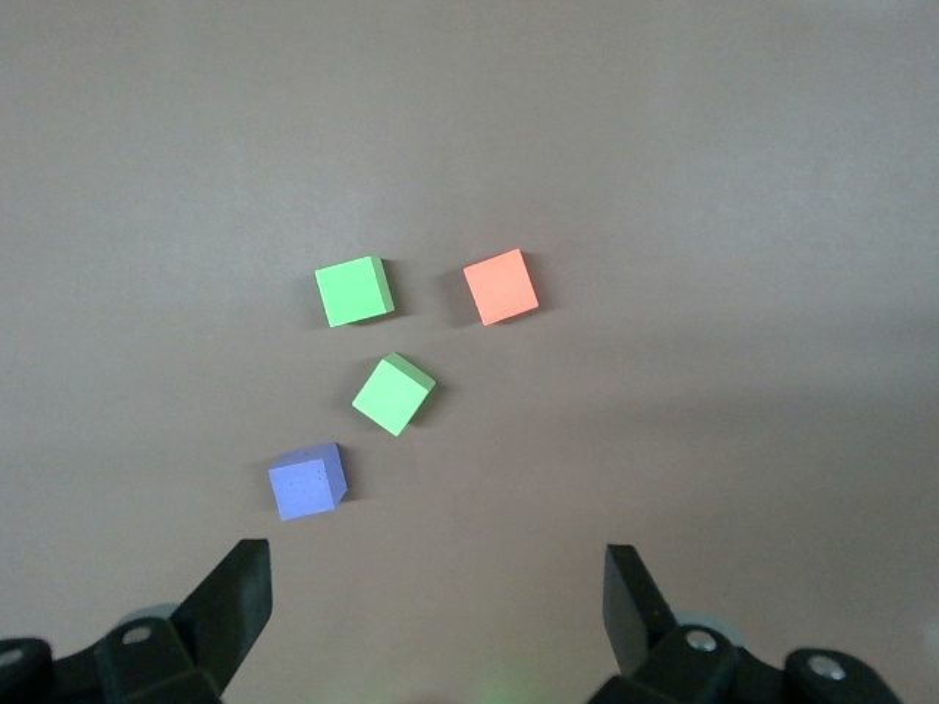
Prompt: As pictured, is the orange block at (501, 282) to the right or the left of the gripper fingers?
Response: right

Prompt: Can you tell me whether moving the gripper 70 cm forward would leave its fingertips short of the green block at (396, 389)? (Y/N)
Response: N

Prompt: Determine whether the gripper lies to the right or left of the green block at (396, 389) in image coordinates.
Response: right

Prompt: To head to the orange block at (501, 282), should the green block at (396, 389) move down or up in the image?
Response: up

